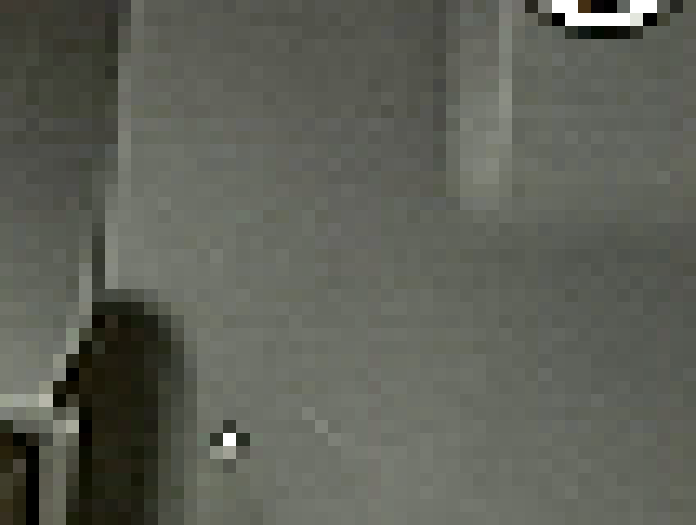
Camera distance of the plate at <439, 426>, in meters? 0.415 m
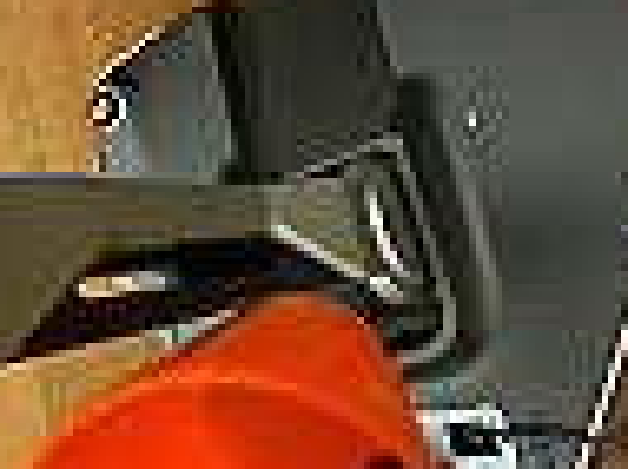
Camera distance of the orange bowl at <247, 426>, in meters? 0.169 m
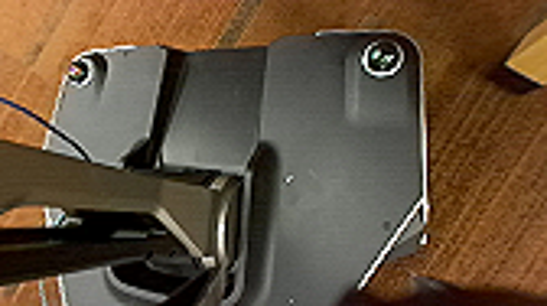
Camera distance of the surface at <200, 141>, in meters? 0.486 m
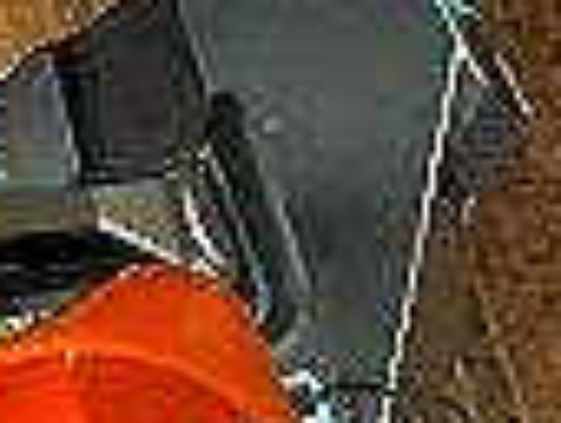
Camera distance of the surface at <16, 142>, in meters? 0.724 m
